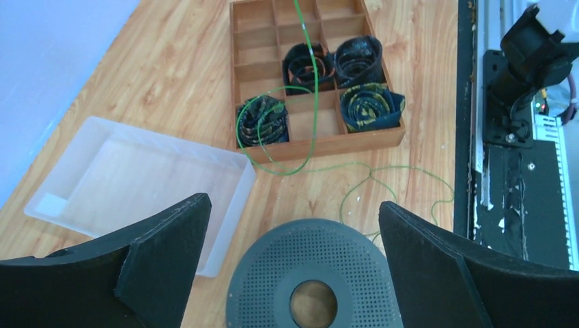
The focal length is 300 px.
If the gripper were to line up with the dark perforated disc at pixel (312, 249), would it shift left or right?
Right.
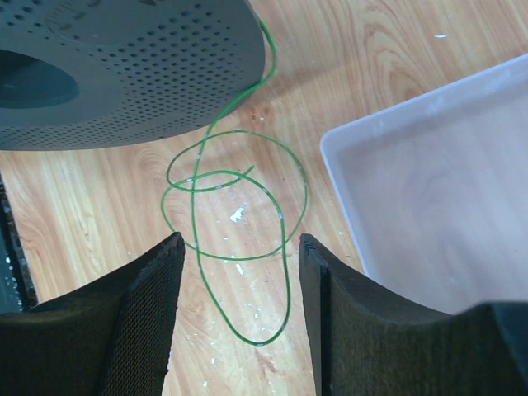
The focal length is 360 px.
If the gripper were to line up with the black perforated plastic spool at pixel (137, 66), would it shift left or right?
Left.
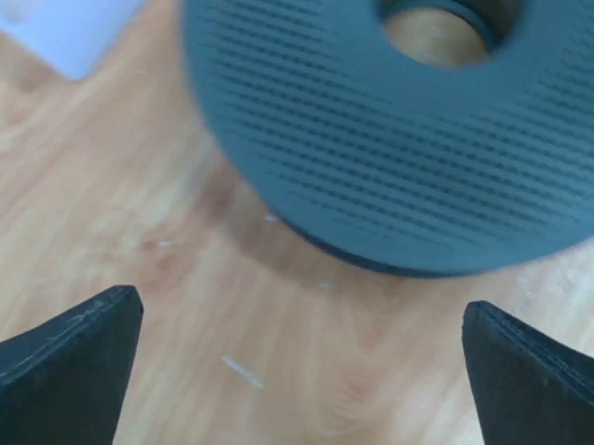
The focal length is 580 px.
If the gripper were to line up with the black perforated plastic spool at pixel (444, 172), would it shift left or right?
Right.
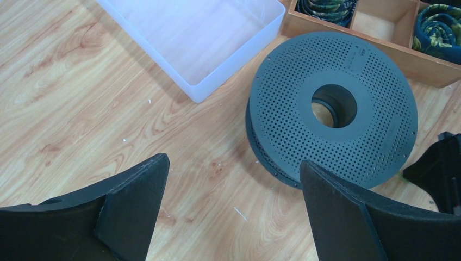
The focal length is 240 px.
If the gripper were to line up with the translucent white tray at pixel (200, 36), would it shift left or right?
Left.
